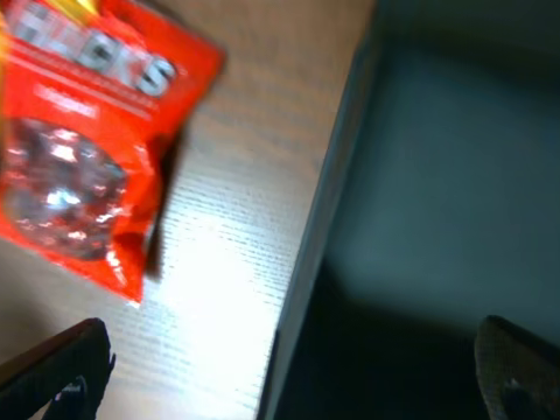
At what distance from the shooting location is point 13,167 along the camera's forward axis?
0.719 ft

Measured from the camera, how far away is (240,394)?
274 mm

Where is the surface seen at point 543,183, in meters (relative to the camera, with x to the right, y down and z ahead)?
(0.147, -0.015, 0.208)

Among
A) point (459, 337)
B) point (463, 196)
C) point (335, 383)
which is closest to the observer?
point (463, 196)

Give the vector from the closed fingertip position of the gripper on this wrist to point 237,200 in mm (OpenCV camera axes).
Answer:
(-28, -41, 139)

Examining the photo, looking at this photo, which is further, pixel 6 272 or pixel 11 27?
pixel 6 272

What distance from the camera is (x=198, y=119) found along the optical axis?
8.76 inches

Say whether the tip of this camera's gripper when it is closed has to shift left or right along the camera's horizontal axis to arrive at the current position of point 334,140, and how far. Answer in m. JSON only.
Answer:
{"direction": "right", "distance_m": 0.030}

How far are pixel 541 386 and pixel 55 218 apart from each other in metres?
0.24

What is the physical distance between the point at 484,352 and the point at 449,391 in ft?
0.65

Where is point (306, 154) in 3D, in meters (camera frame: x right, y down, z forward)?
(0.015, -0.032, 0.220)

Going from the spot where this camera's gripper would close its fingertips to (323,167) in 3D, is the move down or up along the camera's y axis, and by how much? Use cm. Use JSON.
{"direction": "up", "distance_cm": 5.9}

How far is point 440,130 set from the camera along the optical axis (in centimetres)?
20.7

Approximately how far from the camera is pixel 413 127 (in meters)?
0.21

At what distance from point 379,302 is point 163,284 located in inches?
5.63

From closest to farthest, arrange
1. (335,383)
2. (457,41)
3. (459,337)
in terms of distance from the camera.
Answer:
1. (457,41)
2. (459,337)
3. (335,383)

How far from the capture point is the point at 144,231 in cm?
22.9

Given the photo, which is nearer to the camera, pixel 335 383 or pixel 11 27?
pixel 11 27

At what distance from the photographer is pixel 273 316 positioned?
25.3cm

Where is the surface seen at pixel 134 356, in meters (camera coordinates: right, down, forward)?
(-0.106, 0.107, 0.277)

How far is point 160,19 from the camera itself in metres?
0.20

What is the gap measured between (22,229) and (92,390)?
7.13 inches

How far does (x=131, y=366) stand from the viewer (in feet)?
0.92

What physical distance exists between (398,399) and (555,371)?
22.1cm

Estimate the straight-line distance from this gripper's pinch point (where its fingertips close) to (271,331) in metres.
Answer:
0.17

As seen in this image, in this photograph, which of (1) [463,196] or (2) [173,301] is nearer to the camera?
(1) [463,196]

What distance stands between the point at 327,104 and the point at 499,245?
13.1cm
